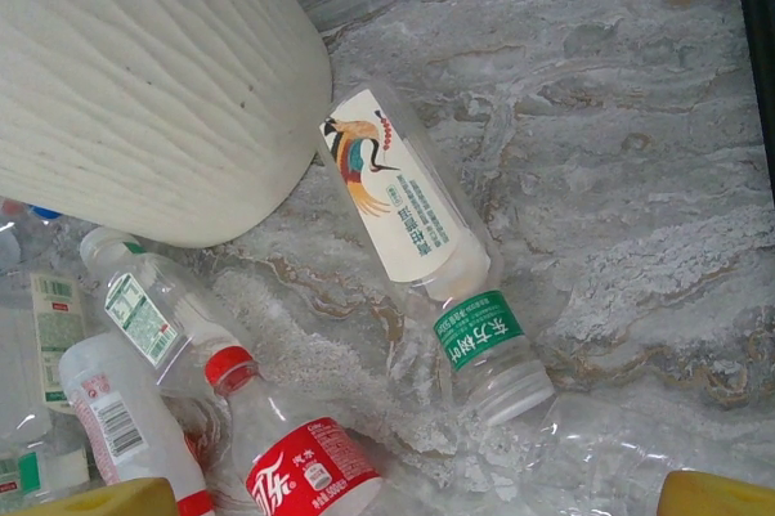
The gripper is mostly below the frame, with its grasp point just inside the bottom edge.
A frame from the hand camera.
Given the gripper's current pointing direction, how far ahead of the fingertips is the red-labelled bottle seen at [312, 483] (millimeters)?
Approximately 125 mm.
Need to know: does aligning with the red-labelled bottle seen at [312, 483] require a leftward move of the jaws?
Yes.
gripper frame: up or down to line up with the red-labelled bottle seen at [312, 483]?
Down.
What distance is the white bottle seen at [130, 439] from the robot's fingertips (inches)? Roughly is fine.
Approximately 12 in.
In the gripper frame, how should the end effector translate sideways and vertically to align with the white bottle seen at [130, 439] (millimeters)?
Left 182 mm, down 140 mm.
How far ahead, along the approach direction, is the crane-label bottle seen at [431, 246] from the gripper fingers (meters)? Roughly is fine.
Approximately 0.17 m.
